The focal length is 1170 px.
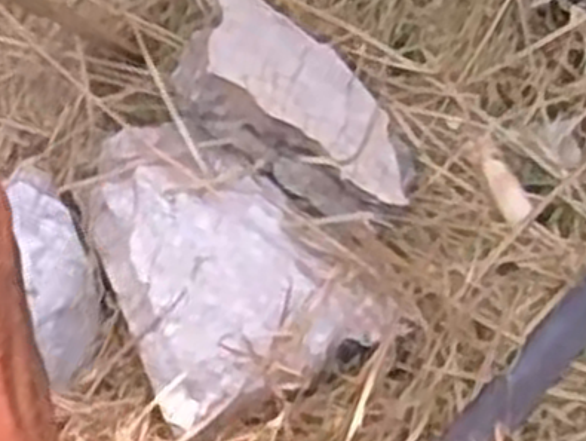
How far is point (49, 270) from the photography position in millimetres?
711

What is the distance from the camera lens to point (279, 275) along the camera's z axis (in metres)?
0.698

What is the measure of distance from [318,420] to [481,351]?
0.117 meters

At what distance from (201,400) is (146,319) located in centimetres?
6.2

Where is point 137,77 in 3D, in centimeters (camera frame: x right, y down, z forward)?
(-10.4, -9.5, 78.7)

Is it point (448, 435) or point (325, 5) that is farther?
point (325, 5)

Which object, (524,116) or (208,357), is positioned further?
(524,116)

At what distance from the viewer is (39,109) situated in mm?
814

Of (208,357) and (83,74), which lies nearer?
(208,357)

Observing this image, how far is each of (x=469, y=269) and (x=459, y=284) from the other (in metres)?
0.013

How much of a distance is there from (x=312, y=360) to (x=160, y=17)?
288 millimetres

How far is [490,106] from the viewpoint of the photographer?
2.719 ft

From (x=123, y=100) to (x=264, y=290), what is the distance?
175 mm

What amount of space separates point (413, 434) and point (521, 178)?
20.0 cm

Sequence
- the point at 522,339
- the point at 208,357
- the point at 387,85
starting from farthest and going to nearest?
1. the point at 387,85
2. the point at 522,339
3. the point at 208,357

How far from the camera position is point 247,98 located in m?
0.718

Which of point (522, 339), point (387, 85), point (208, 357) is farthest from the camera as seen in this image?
point (387, 85)

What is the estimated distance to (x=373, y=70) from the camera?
853 mm

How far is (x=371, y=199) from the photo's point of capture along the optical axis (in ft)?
2.404

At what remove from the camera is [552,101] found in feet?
2.716

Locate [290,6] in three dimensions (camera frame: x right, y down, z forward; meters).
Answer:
(-0.002, -0.160, 0.877)

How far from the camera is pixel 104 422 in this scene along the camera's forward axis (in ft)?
2.372

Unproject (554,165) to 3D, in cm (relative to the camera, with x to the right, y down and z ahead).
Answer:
(18.3, -3.8, 81.8)
